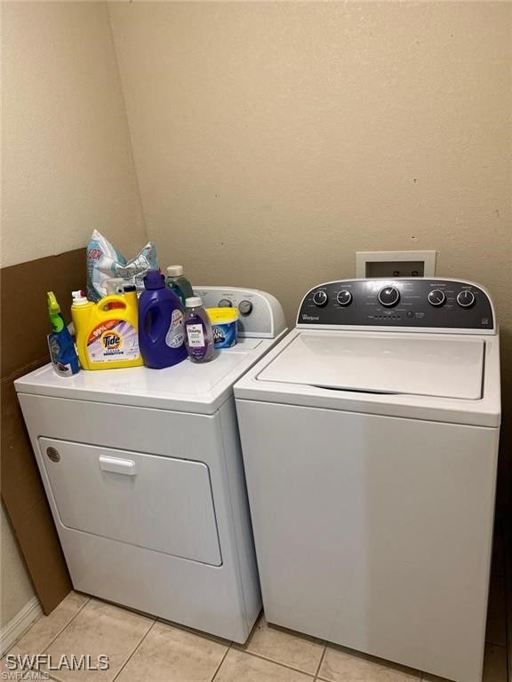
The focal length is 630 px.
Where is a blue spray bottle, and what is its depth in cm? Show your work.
Location: (60, 342)
Opposite edges: (50, 291), (68, 376)
Size in pixels = √((68 − 50)² + (376 − 291)²) = 87 px
True size ≈ 25.2 cm
Depth = focal length × true size ÷ size in pixels = 630 × 25.2 ÷ 87 = 182.5 cm
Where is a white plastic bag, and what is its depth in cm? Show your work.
Location: (116, 265)
Opposite edges: (87, 269), (157, 261)
Size in pixels = √((157 − 87)² + (269 − 261)²) = 70 px
True size ≈ 22.4 cm
Depth = focal length × true size ÷ size in pixels = 630 × 22.4 ÷ 70 = 201.6 cm
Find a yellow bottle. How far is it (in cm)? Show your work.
Location: (107, 330)
Opposite edges: (101, 298), (115, 368)
Size in pixels = √((115 − 101)² + (368 − 298)²) = 71 px
True size ≈ 21.1 cm
Depth = focal length × true size ÷ size in pixels = 630 × 21.1 ÷ 71 = 187.2 cm
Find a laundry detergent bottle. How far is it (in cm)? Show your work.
Location: (160, 323)
Opposite edges: (155, 270), (164, 366)
Size in pixels = √((164 − 155)² + (366 − 270)²) = 96 px
True size ≈ 27.8 cm
Depth = focal length × true size ÷ size in pixels = 630 × 27.8 ÷ 96 = 182.4 cm
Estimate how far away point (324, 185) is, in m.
2.061
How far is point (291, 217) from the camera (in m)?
2.143
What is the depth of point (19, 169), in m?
1.856
